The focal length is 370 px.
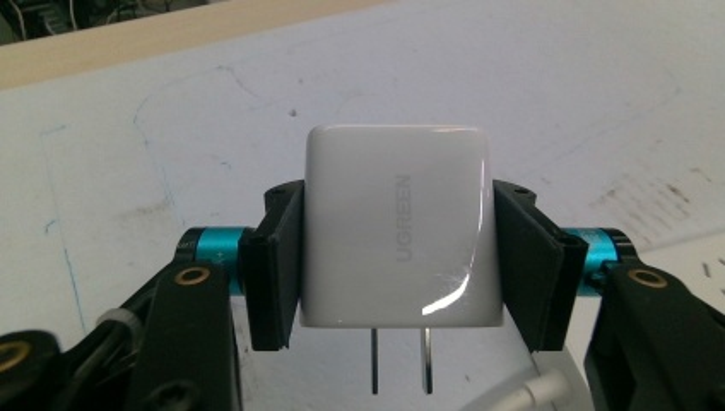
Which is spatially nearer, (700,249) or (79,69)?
(700,249)

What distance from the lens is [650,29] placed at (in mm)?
363

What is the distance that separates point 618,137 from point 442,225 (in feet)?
0.841

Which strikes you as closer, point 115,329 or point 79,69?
point 115,329

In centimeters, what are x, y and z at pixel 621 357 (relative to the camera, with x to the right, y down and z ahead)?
(4.7, 2.7, 6.7)

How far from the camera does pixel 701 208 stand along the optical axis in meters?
0.248

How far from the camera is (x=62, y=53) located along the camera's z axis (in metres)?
0.266

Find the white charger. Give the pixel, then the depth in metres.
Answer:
(397,226), 0.092 metres

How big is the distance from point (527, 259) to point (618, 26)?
0.396 meters

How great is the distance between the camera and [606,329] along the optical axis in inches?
2.78

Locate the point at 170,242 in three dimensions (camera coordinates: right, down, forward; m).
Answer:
(-0.102, 0.019, 0.196)

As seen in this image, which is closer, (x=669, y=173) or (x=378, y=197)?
(x=378, y=197)

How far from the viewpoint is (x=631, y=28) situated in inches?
14.19

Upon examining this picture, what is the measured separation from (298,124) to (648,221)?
236mm

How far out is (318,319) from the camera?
89mm

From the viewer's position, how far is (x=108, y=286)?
18.1 cm

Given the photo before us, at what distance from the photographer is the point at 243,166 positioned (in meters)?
0.226

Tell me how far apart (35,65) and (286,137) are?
18.6 centimetres
